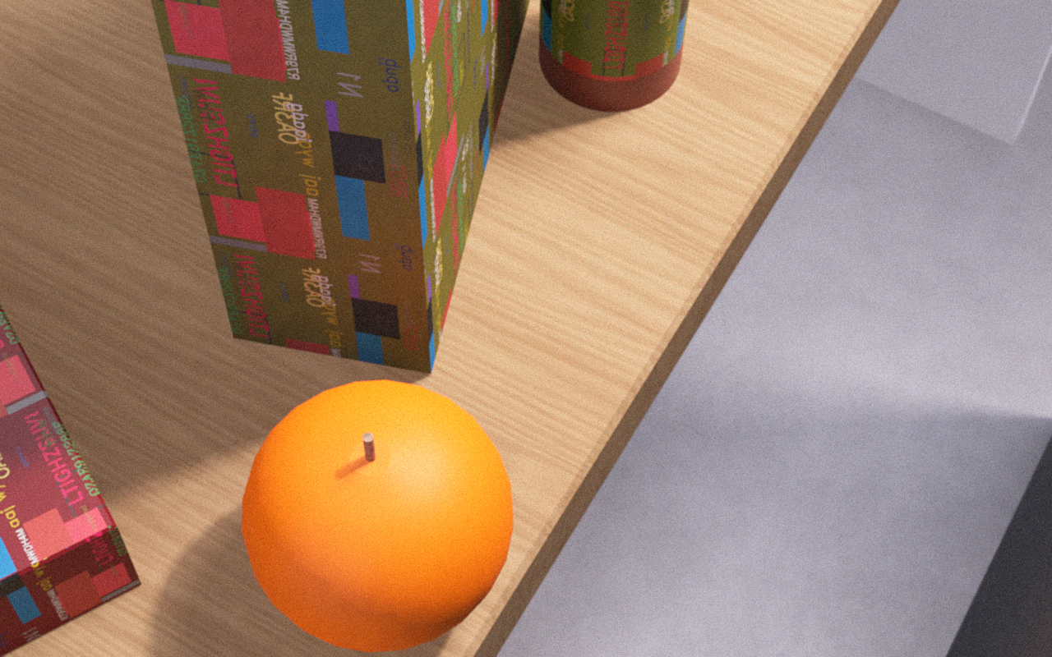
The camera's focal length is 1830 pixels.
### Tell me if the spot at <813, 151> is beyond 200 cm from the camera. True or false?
False.

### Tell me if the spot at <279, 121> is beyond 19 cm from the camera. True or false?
True.

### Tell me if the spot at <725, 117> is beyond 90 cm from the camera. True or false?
False.

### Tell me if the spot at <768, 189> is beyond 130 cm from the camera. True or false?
False.

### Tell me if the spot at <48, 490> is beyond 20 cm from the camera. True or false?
True.

